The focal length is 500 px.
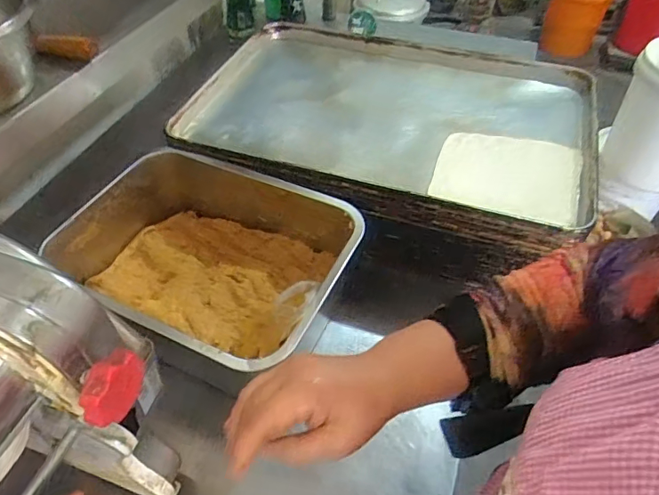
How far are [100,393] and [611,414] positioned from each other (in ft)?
0.928

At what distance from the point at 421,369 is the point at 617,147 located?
149.8 centimetres

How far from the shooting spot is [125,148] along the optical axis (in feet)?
3.367

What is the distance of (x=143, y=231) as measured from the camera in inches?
29.12

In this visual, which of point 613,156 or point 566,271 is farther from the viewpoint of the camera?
point 613,156

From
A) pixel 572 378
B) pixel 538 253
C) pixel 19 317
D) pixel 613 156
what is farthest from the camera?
pixel 613 156

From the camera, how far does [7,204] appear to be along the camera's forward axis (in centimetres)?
88.6

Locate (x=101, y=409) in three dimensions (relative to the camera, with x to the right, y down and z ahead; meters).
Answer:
(-0.133, 0.094, 0.289)

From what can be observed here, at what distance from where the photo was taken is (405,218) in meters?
0.680

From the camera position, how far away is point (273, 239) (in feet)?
2.390

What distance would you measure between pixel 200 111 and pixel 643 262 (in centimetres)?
64.8

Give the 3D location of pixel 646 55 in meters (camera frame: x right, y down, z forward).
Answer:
(0.916, -0.556, 1.470)

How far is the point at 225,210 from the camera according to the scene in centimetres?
74.5

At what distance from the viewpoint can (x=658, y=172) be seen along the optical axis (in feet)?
5.227

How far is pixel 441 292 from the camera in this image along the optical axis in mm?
745

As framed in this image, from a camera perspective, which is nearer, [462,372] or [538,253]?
[462,372]

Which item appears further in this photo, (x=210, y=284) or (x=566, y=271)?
(x=210, y=284)

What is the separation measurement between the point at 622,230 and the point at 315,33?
119.2 cm

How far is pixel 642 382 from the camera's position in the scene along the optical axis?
0.869 feet

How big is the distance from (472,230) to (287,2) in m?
0.890

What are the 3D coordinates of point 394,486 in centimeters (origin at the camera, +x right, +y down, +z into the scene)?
(7.3, 26.9, 56.8)

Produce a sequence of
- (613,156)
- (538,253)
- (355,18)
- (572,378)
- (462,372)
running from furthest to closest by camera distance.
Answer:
(613,156)
(355,18)
(538,253)
(462,372)
(572,378)

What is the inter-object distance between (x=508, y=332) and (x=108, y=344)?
28.5 centimetres
